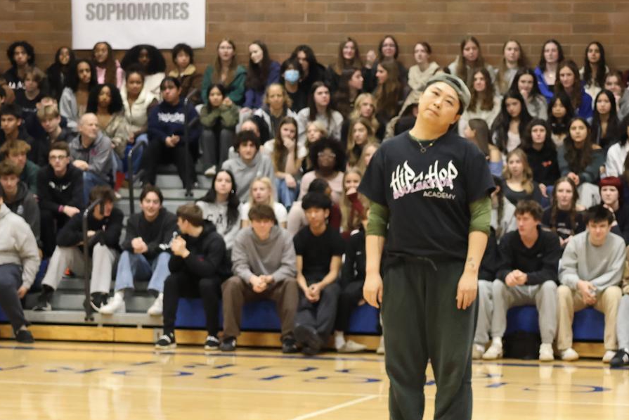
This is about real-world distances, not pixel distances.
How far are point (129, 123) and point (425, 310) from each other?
33.0 feet

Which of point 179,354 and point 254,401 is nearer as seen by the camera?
point 254,401

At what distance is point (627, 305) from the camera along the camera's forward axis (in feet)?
37.8

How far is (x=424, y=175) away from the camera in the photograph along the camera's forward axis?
250 inches

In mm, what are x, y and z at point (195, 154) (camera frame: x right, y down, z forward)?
(-1279, -601, 15760)

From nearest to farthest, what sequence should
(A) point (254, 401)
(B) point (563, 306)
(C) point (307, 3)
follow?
(A) point (254, 401) < (B) point (563, 306) < (C) point (307, 3)

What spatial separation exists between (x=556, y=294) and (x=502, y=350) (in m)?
0.68

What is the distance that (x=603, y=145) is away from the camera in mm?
14187

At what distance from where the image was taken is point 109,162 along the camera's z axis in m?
14.9

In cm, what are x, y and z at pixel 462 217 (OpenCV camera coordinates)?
(65, 3, 639)

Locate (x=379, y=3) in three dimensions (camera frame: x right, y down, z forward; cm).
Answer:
(76, -242, 1696)

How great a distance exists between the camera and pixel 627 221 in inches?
499

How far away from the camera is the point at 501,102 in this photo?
15.2 metres

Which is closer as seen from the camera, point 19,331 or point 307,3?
point 19,331

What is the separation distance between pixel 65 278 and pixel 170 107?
8.85 ft

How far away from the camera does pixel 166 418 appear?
8.25 metres

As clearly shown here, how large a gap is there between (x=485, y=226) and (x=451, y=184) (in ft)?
0.79

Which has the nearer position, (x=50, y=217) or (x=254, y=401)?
(x=254, y=401)

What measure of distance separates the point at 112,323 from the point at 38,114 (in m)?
3.51

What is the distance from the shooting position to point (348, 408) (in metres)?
8.76

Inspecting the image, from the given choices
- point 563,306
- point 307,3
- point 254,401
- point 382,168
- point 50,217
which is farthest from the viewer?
point 307,3

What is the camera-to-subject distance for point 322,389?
31.8 ft

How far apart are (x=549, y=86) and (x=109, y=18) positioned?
18.0 feet
